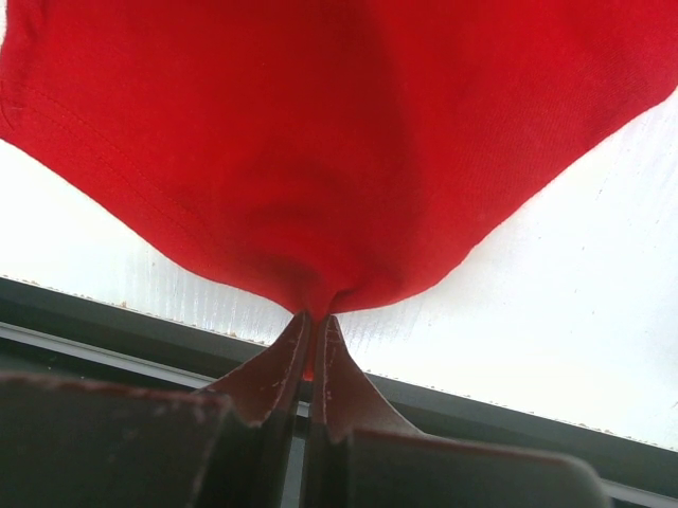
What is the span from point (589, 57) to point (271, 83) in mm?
90

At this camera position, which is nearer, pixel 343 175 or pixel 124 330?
pixel 343 175

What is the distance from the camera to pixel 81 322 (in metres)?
0.171

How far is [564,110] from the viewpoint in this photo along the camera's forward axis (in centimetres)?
11.9

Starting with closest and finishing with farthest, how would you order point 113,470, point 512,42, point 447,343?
point 113,470 < point 512,42 < point 447,343

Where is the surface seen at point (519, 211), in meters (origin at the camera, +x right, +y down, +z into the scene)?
(0.059, -0.020, 0.139)

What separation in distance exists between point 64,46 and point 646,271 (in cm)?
20.5

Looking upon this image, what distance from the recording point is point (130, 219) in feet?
0.457

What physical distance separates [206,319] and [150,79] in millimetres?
90

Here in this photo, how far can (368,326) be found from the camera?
6.21 inches

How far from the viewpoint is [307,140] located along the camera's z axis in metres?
0.125

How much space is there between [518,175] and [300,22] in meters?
0.078

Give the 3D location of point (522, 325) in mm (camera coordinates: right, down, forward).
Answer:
(68, 21, 157)

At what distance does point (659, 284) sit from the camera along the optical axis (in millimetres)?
148

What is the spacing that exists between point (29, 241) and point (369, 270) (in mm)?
134

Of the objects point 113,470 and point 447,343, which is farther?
point 447,343

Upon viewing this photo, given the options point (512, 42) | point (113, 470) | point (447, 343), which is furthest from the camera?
point (447, 343)

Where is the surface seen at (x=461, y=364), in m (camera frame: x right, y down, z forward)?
(0.046, 0.037, 0.162)

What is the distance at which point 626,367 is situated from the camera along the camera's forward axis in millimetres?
160

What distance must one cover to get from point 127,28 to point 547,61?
0.393 ft

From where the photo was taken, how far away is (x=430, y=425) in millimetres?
172

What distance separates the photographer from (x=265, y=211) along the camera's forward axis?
0.131 m
